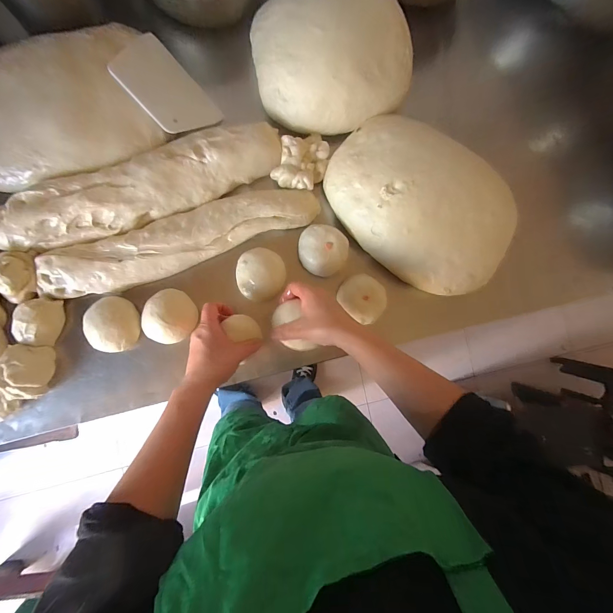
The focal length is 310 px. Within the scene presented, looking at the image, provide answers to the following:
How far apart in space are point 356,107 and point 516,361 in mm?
1461

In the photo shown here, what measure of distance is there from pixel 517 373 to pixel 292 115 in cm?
154.0

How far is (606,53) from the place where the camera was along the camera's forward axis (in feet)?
2.411

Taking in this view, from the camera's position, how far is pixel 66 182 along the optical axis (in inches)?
17.64

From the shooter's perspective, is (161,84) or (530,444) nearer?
(530,444)

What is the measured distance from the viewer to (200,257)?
0.484 meters

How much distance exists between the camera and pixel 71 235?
455mm

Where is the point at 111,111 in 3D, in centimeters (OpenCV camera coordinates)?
(-28.3, -28.3, 45.1)

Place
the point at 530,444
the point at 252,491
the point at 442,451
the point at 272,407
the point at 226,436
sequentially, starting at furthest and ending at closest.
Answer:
the point at 272,407 > the point at 226,436 > the point at 442,451 > the point at 530,444 > the point at 252,491

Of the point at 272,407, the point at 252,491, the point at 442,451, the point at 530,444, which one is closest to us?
the point at 252,491

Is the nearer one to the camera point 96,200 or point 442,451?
point 442,451

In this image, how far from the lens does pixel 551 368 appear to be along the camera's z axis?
1.373 meters

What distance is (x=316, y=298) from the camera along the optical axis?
1.355 ft

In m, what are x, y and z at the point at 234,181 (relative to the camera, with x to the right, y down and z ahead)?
(-0.116, -0.200, 0.496)

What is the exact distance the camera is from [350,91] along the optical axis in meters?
0.476

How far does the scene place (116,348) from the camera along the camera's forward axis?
45.6 centimetres

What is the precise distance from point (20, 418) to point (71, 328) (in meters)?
0.149

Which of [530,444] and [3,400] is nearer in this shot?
[530,444]

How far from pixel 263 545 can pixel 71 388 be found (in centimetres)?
42.2

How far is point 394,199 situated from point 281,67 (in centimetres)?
25.8

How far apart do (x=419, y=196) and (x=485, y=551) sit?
1.354 feet

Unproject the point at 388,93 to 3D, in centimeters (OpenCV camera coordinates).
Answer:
(13.4, -34.6, 50.6)

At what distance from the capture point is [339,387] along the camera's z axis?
1337mm
